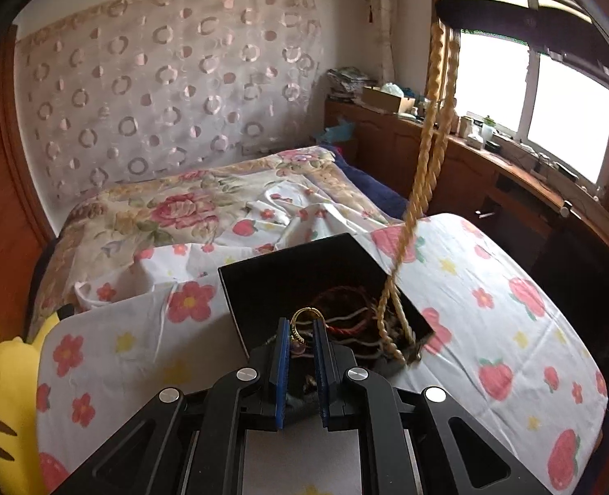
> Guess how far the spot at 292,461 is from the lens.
5.2 inches
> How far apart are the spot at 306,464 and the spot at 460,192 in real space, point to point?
56.4 inches
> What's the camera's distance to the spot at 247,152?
75.2 inches
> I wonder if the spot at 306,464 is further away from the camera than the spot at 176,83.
no
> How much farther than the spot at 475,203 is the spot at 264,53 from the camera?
12.9 inches
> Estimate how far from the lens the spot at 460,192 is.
46.3 inches
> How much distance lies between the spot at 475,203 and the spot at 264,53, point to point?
67.4 inches
